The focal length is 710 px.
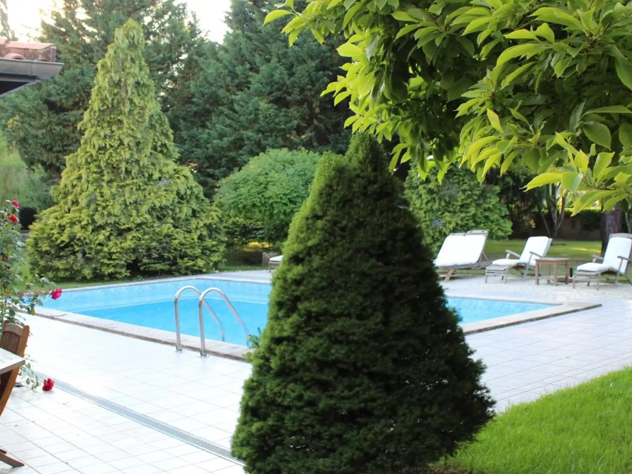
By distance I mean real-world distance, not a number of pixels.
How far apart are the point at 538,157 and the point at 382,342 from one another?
1482 mm

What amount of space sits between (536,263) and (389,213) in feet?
39.4

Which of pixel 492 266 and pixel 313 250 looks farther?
pixel 492 266

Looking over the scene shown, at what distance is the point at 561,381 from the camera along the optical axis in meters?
6.42

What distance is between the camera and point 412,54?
266 cm

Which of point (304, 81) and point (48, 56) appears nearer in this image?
point (48, 56)

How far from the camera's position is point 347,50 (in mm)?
2912

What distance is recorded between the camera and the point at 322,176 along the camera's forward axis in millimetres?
3678

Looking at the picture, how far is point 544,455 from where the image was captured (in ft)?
13.8

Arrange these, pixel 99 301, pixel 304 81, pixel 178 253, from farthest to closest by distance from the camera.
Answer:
pixel 304 81 > pixel 178 253 > pixel 99 301

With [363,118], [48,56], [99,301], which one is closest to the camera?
[363,118]

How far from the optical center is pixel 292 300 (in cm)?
359

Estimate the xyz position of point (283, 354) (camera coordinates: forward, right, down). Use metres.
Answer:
(3.52, -0.16, 0.58)

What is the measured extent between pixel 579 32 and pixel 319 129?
22.9 meters

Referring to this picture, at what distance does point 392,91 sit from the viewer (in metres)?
2.77

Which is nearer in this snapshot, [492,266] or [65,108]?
[492,266]

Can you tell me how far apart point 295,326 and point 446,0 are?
5.73 feet

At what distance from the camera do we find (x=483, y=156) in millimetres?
2102

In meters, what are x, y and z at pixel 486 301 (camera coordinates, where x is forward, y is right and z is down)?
(12.65, 3.03, 1.14)

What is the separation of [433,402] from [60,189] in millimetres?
15409

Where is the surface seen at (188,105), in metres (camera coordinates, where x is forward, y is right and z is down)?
(26.23, -4.71, -4.83)

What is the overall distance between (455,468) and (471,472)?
0.11 metres

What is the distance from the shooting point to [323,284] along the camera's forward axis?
3480 millimetres
